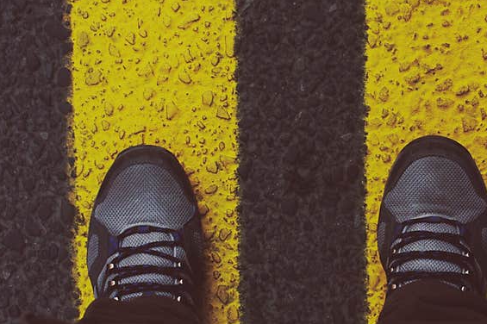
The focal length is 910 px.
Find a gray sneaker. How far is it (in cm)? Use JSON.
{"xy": [145, 230], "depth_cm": 91.3}
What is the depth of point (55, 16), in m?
0.87
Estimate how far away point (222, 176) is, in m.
0.88
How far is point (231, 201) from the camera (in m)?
0.88
